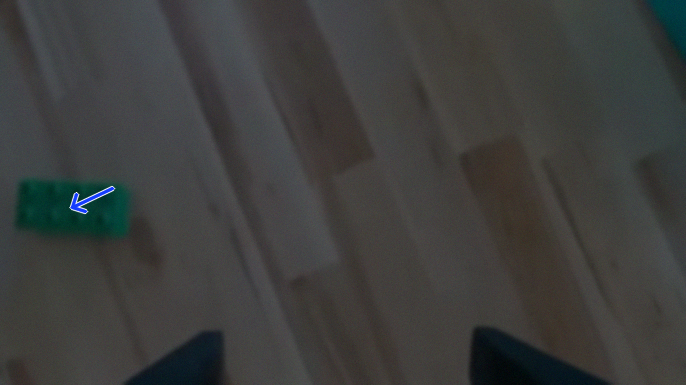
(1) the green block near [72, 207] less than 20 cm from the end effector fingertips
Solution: no
